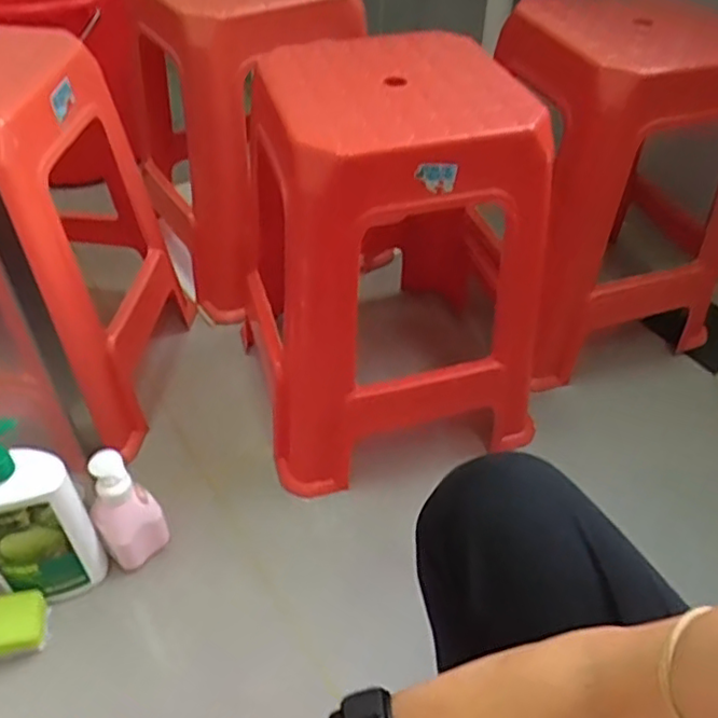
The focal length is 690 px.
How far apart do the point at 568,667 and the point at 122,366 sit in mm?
700

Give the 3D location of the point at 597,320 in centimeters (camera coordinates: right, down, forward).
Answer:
(45.2, -7.2, 129.9)

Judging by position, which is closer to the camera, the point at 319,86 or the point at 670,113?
the point at 319,86

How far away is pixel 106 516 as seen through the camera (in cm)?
76.8

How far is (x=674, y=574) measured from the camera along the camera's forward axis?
3.720 feet

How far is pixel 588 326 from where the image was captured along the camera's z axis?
1.295 m

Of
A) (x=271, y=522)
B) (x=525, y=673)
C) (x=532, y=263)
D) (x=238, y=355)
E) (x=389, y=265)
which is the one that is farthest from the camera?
(x=389, y=265)

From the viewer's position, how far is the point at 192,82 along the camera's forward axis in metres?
0.908

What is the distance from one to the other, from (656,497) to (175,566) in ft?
2.509

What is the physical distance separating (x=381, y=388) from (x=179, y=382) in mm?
368

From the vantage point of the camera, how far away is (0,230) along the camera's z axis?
0.561 m

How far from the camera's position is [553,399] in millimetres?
1030

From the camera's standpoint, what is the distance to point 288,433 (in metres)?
0.867

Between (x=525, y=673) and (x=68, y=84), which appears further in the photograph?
(x=68, y=84)

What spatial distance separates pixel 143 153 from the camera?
1.189m

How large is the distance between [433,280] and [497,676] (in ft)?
2.913

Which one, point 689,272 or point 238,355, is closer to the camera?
point 689,272

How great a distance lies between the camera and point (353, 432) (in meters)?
0.832

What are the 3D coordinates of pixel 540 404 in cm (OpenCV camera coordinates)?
(27.3, 6.9, 103.2)

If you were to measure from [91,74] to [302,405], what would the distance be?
46.0 cm

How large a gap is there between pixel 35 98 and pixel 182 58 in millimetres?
242

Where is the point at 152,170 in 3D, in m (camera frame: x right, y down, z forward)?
(-0.339, -0.309, 1.129)

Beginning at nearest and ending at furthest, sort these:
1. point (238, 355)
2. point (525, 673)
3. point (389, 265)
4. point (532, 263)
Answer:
point (525, 673) < point (532, 263) < point (238, 355) < point (389, 265)
